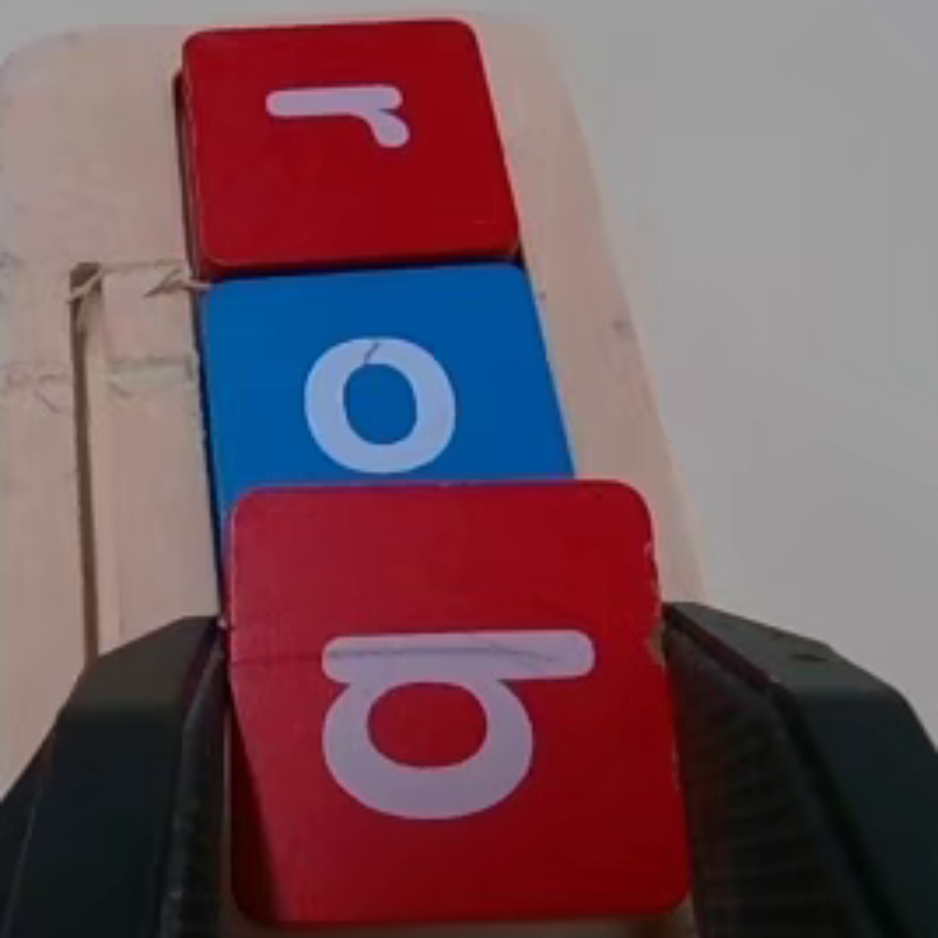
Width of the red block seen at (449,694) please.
0.031 meters
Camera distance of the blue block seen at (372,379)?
0.126 meters
